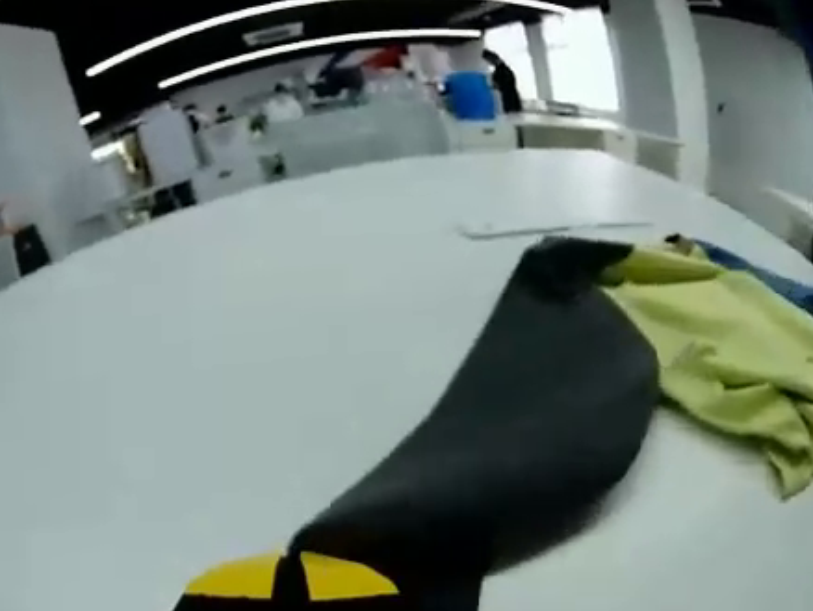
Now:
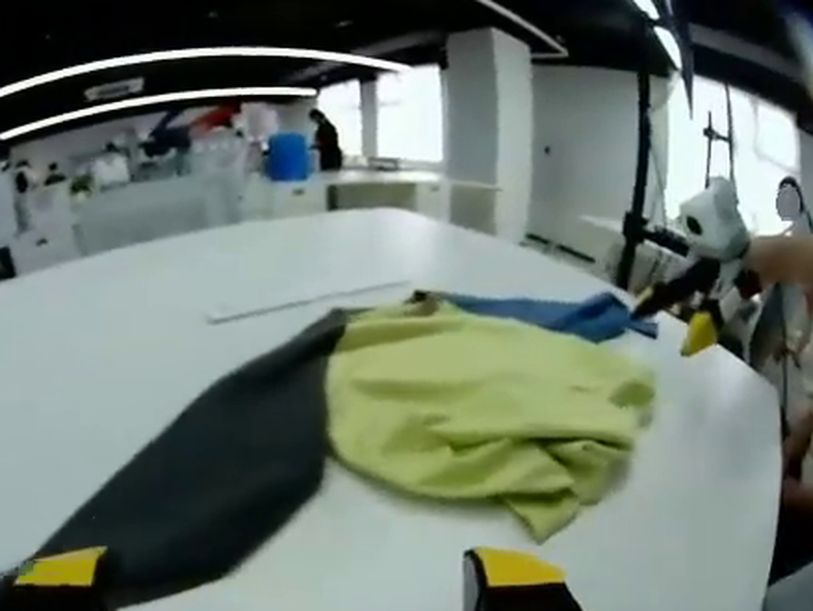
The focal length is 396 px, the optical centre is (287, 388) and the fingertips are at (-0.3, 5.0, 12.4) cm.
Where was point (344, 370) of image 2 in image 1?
[637, 301]
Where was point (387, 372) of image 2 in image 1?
[674, 306]
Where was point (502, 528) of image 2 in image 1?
[756, 472]
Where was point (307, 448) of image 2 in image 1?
[636, 368]
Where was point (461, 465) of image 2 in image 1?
[732, 400]
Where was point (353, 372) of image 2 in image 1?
[646, 303]
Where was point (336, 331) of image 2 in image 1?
[618, 257]
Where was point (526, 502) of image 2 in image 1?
[778, 453]
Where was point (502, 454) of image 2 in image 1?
[764, 397]
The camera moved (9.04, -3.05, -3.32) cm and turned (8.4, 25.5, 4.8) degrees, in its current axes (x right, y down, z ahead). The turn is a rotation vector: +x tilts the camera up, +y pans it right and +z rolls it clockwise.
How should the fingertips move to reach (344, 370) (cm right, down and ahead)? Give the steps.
In image 1: (637, 301)
Lens distortion: too large to triangulate
Depth by eye ~ 33.0 cm
Right of the camera = (x - centre x) * depth / focal length = (344 - 287) * 33.0 / 396 = 4.8 cm
Down from the camera = (y - centre y) * depth / focal length = (370 - 388) * 33.0 / 396 = -1.5 cm
Offset = (right, down, depth) - fingertips = (4.8, -1.5, 33.0) - (-0.3, 5.0, 12.4) = (5.1, -6.5, 20.6) cm
Would closing now pinch that exact spot? no
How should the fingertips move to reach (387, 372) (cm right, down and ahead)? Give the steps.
In image 1: (674, 306)
Lens distortion: too large to triangulate
Depth by eye ~ 31.8 cm
Right of the camera ~ 8.2 cm
Down from the camera ~ -1.3 cm
Offset = (right, down, depth) - fingertips = (8.2, -1.3, 31.8) - (-0.3, 5.0, 12.4) = (8.5, -6.3, 19.4) cm
Would closing now pinch that exact spot? no
